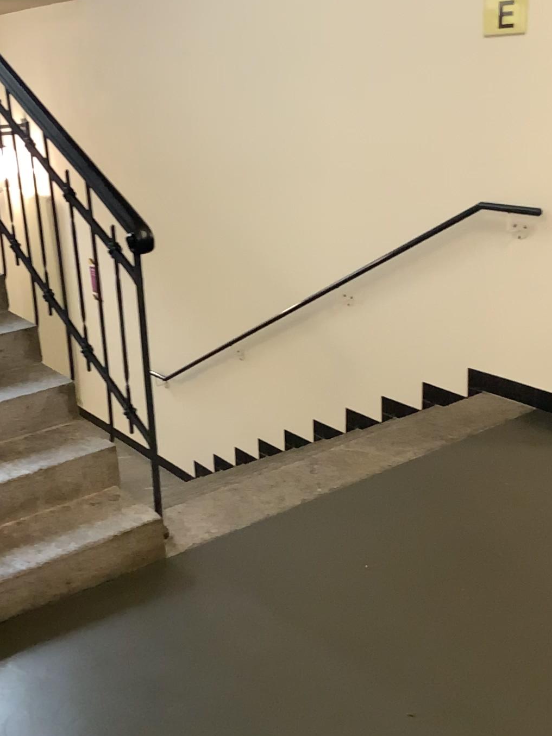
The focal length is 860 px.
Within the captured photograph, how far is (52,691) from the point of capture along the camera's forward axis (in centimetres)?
222

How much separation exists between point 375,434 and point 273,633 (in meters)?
1.45

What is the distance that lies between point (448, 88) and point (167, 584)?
254 cm

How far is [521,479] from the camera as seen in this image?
10.7ft

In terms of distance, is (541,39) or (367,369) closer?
(541,39)

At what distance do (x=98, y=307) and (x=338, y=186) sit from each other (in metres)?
1.99

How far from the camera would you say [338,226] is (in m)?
4.73

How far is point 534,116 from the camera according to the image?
357 centimetres

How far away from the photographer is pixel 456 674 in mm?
2237

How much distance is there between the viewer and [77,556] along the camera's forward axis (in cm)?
264

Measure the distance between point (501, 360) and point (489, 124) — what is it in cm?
107

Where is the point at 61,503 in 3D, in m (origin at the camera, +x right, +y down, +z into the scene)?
(-0.70, 0.44, 2.84)

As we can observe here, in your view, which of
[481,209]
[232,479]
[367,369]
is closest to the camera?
[232,479]

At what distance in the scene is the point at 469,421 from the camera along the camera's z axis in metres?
3.79

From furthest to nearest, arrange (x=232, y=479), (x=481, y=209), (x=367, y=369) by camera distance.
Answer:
1. (x=367, y=369)
2. (x=481, y=209)
3. (x=232, y=479)

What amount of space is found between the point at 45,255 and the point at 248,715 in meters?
1.94

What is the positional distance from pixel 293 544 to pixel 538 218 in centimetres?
180

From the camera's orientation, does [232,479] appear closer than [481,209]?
Yes

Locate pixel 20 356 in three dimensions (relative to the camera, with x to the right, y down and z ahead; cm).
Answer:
(-97, -4, 328)

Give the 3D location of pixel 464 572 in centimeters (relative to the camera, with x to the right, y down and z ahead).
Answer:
(58, 63, 268)

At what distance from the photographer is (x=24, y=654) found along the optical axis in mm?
2365

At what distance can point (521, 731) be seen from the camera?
2038 millimetres
